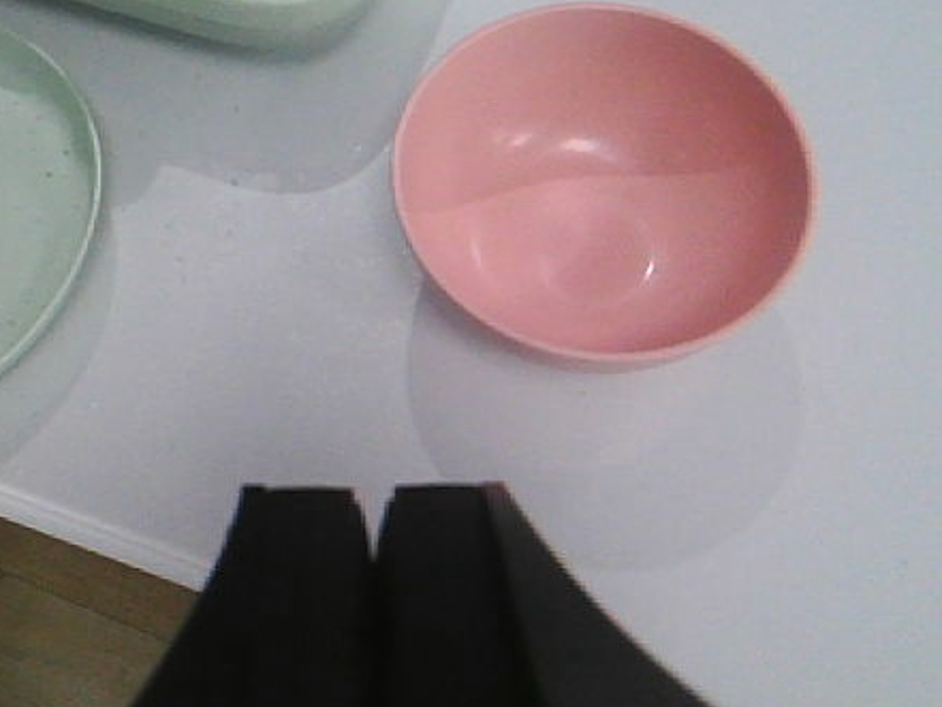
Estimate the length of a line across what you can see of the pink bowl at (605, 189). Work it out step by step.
Physical size ≈ 13.4 cm
Edges: (398, 132), (806, 234)
Size in the image = √((806 - 398)² + (234 - 132)²) = 421 px
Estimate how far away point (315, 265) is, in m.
0.398
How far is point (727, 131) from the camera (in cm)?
36.9
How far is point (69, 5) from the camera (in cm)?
45.2
